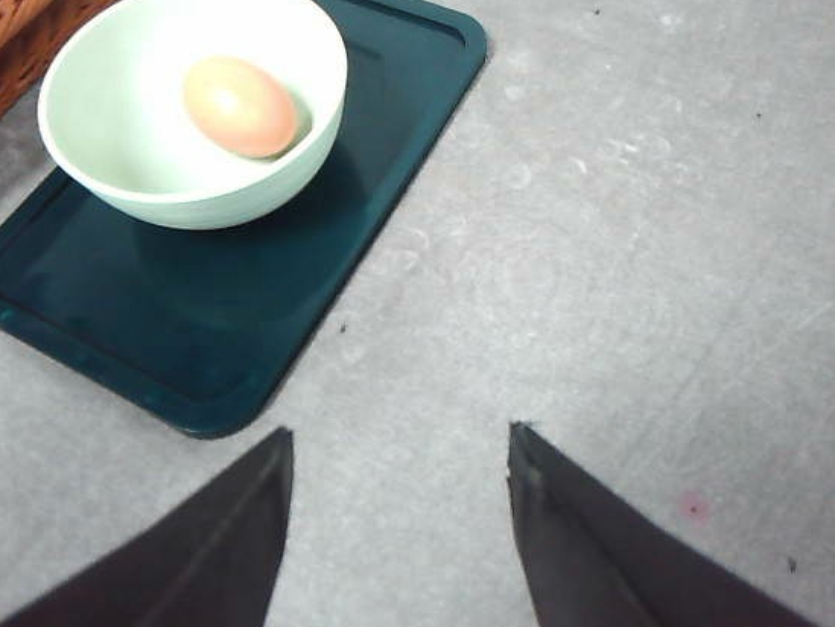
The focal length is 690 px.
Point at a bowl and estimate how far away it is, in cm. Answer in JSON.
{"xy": [113, 117], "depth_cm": 32.6}
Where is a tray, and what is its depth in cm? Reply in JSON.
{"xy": [190, 321], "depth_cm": 30.7}
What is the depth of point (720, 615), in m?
0.069
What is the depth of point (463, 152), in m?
0.351
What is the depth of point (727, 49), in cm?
37.6
